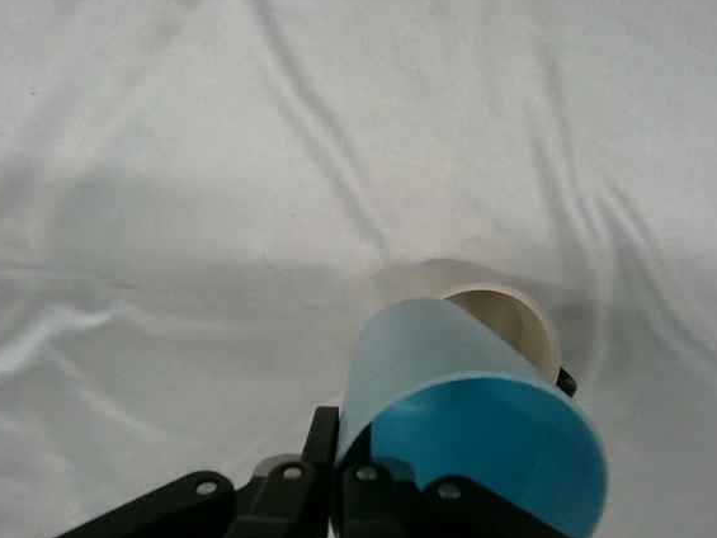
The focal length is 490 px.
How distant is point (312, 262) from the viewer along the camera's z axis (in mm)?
343

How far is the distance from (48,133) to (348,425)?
29.9 centimetres

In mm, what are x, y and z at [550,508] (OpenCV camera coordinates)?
(61, 76, 154)

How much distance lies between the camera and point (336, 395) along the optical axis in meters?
0.364

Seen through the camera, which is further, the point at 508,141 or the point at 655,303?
the point at 655,303

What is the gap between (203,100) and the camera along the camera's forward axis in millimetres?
319

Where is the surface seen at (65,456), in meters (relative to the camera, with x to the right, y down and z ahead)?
(-0.216, 0.138, 0.369)

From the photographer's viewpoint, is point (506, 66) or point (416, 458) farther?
point (506, 66)

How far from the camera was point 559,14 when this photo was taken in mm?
312

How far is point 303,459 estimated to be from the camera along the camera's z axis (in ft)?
0.416

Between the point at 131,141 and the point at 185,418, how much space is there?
198mm

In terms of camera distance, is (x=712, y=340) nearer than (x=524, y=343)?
No

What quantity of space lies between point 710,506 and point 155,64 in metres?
0.533

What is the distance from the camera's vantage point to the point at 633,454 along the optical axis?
38.0cm

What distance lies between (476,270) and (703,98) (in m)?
0.195

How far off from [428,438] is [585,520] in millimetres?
74

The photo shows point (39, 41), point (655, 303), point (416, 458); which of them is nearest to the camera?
point (416, 458)

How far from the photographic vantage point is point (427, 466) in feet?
0.640

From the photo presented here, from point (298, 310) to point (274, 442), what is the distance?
0.344ft

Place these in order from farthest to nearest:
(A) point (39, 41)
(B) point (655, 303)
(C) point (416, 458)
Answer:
(B) point (655, 303) > (A) point (39, 41) > (C) point (416, 458)

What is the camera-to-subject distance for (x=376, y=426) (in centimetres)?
20.9

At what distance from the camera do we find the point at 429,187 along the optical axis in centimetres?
33.4

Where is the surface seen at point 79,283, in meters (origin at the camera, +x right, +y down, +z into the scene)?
(-0.191, 0.010, 0.342)
